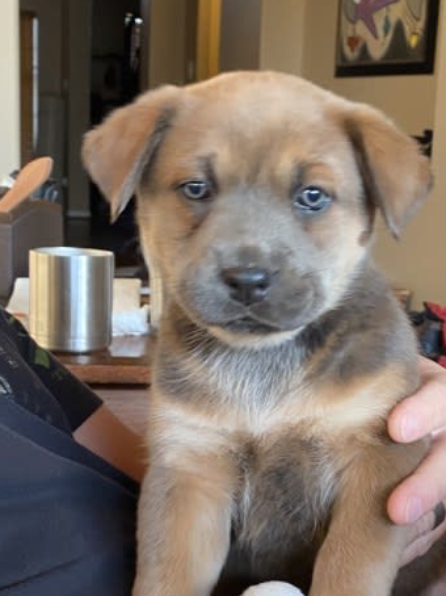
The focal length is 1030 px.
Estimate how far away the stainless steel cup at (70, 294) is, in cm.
177.3
